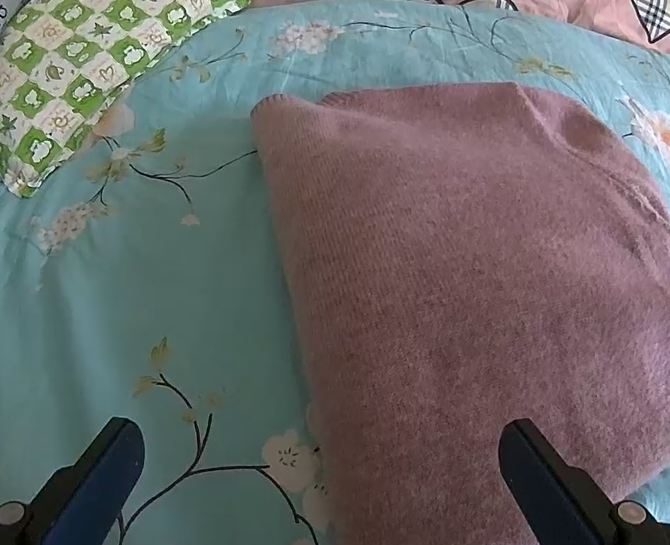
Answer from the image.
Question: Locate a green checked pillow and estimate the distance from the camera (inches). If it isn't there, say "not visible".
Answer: (87, 47), 14.0 inches

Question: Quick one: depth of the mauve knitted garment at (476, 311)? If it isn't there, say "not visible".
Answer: 6.0 inches.

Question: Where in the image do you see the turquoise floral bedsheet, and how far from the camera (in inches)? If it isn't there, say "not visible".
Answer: (108, 276), 9.6 inches

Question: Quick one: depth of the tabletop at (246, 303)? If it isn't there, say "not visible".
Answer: not visible

